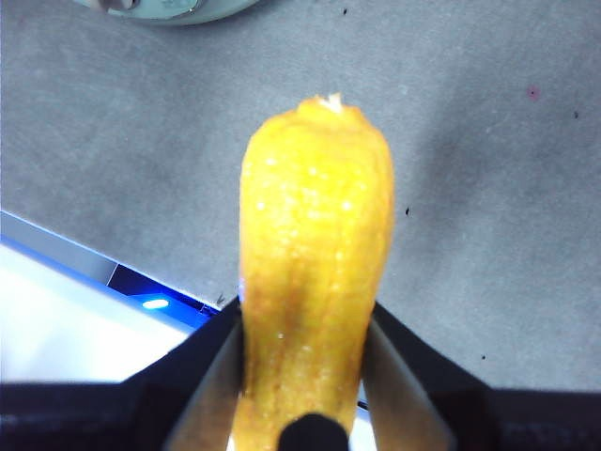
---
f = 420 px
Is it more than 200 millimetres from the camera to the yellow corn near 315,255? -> No
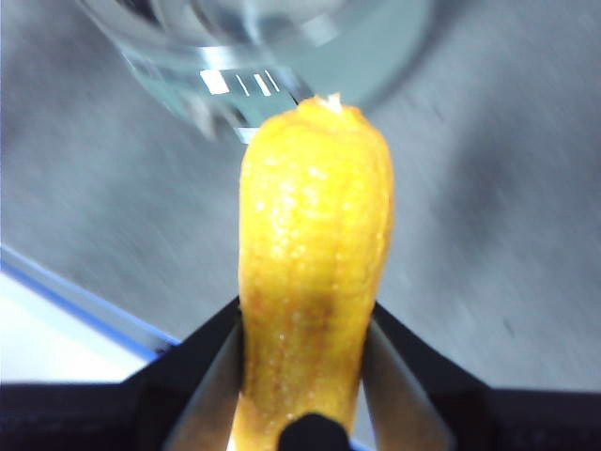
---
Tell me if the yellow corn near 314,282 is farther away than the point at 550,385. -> No
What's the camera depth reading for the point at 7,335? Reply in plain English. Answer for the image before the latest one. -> The camera sees the point at 7,335 at a depth of 342 millimetres.
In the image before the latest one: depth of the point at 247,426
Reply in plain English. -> The range from the camera to the point at 247,426 is 109 millimetres.
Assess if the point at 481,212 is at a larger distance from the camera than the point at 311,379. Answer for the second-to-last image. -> Yes
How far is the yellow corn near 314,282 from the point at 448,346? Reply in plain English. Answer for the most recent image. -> The Euclidean distance from the yellow corn near 314,282 to the point at 448,346 measures 258 millimetres.
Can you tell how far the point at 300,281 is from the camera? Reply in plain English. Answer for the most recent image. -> The distance from the camera to the point at 300,281 is 96 millimetres.
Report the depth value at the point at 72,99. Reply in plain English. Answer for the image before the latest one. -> The distance from the camera to the point at 72,99 is 343 millimetres.
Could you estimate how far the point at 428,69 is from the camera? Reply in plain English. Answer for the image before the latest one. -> The estimated depth of the point at 428,69 from the camera is 334 millimetres.
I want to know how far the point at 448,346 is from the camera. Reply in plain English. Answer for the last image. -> The z-distance from the camera to the point at 448,346 is 319 millimetres.
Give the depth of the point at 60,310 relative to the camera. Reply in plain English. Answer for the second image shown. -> The point at 60,310 lies at roughly 371 millimetres from the camera.
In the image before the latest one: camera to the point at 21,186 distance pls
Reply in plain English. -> The camera is separated from the point at 21,186 by 342 millimetres.
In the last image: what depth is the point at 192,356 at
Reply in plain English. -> The point at 192,356 has a depth from the camera of 89 millimetres.
